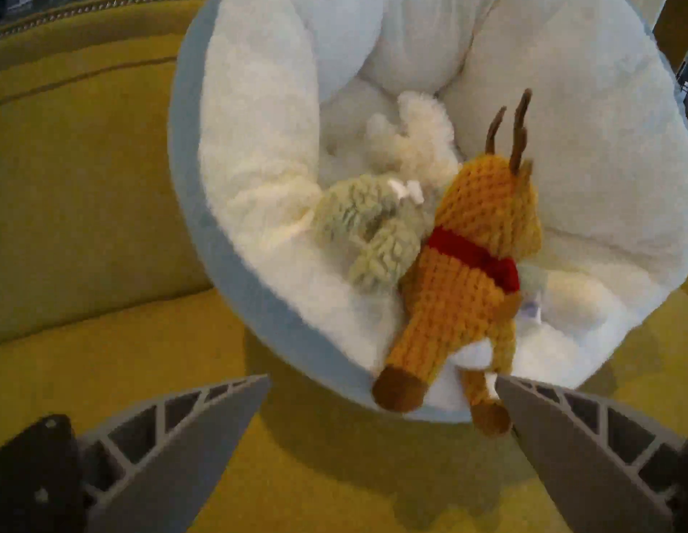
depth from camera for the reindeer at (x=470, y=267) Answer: about 20.0 centimeters
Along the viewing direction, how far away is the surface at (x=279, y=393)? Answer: about 32.0 centimeters
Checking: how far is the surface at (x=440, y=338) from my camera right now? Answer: about 18.1 centimeters
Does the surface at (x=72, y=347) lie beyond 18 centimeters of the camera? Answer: yes
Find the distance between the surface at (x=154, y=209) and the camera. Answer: about 38.7 centimeters
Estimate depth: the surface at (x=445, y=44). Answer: about 31.8 centimeters
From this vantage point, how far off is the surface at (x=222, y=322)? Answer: about 38.0 centimeters
